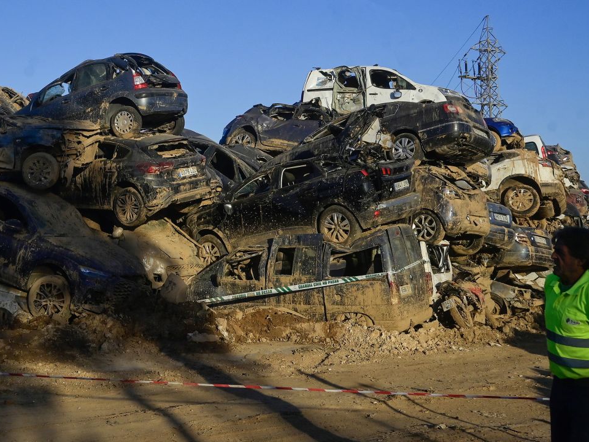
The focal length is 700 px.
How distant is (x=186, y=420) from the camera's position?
6.11m

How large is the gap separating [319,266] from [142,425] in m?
4.11

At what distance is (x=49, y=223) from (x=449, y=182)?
6.38 m

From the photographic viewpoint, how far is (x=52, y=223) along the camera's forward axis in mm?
10266

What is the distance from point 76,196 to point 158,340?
168 inches

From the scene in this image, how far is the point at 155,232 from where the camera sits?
39.2 ft

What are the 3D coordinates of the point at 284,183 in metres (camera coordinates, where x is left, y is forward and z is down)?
(0.18, 12.18, -0.65)

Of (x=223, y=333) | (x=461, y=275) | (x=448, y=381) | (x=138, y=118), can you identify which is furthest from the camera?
(x=138, y=118)

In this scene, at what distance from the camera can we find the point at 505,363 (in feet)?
28.5

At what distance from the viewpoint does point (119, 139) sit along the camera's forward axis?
12.4 metres

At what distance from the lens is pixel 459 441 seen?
5587 millimetres

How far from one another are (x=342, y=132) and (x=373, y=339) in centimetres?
554

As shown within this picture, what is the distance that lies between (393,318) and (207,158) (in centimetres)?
643

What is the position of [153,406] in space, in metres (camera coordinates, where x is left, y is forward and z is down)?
(1.34, 6.61, 1.77)

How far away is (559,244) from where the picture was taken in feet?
13.3

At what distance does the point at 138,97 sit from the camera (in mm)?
14297

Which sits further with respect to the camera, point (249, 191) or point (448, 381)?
point (249, 191)

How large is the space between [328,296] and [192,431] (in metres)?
3.98

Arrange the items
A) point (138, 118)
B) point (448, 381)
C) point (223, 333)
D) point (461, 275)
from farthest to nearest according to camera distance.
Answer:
point (138, 118) > point (461, 275) > point (223, 333) > point (448, 381)

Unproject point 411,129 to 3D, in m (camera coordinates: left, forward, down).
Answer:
(-2.37, 14.15, -1.85)

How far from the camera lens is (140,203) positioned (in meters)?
11.7

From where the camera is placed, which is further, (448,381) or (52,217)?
(52,217)
